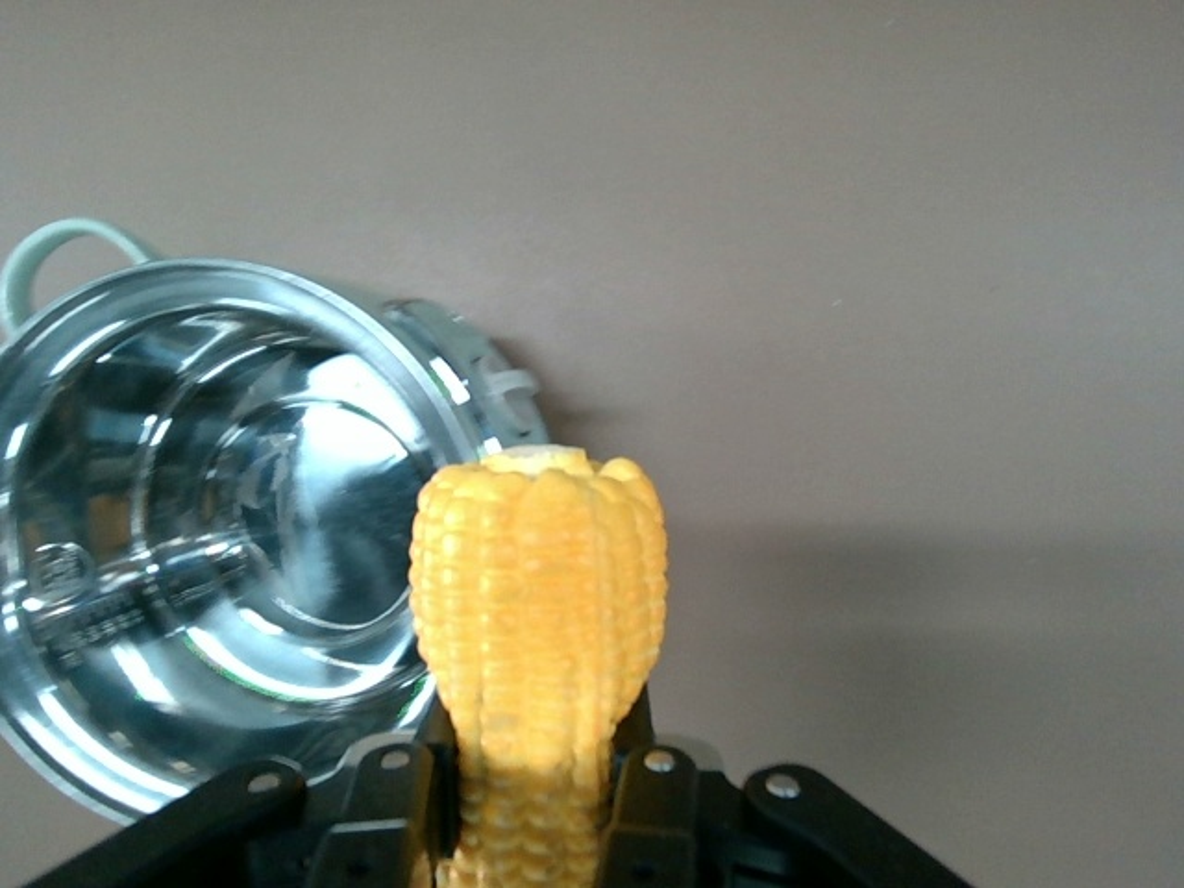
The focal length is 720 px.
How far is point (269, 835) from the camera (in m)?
0.10
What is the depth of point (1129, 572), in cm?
37.6
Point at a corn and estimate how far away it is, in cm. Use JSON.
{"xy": [537, 613], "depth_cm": 12.3}
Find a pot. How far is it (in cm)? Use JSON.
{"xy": [204, 537], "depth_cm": 38.4}
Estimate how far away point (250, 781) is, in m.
0.11
